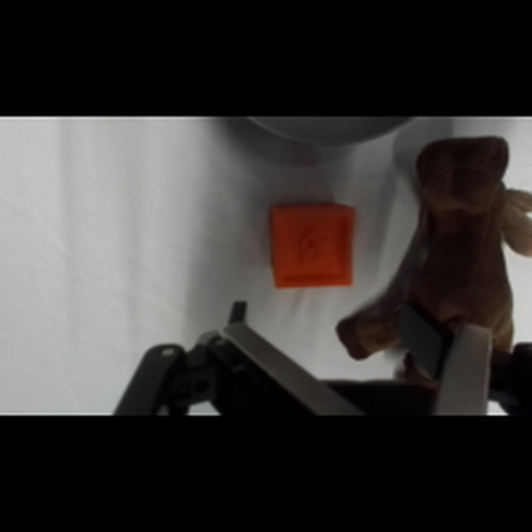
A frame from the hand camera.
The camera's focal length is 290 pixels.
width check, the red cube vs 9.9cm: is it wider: no
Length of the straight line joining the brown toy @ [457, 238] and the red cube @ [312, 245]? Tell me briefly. Around 10.5cm, point to point.
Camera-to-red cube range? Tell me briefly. Maybe 19.5cm.
